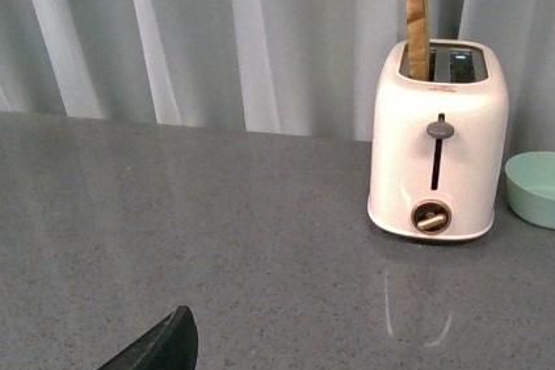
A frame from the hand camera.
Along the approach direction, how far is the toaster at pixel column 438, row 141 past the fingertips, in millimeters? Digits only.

365

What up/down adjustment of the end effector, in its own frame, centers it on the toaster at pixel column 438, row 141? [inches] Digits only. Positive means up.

-4.2

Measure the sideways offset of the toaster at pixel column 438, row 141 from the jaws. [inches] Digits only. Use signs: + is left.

-2.7

